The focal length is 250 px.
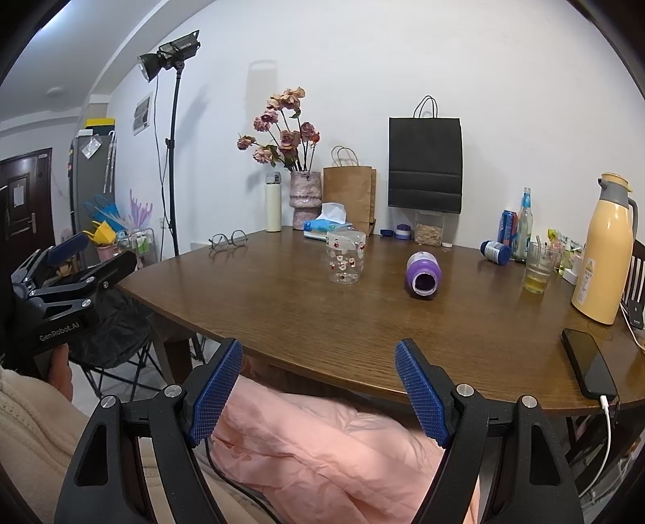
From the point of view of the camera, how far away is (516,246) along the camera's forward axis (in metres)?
0.68

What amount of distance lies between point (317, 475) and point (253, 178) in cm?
122.9

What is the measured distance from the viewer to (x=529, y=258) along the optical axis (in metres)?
0.42

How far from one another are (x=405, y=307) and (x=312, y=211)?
2.260 feet

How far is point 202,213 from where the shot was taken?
1.38 metres

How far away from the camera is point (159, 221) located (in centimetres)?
163.2

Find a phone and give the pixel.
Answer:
(586, 363)

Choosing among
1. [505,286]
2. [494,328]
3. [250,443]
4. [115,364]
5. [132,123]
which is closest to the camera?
[250,443]

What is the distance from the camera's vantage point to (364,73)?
76.6cm

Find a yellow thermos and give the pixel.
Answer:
(604, 250)

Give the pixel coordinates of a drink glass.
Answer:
(538,268)

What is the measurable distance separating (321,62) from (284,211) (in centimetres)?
74.1

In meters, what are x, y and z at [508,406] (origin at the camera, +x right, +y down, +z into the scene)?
(0.068, 0.048, 0.060)

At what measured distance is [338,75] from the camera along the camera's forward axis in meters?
0.81

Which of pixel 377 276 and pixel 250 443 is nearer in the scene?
pixel 250 443

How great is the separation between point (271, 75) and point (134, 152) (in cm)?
161.0

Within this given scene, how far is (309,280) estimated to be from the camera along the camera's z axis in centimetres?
46.9

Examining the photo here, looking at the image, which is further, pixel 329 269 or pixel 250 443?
pixel 329 269

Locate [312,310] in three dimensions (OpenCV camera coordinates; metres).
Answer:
(-0.010, 0.054, 0.357)

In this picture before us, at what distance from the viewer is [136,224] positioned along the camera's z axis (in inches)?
71.53
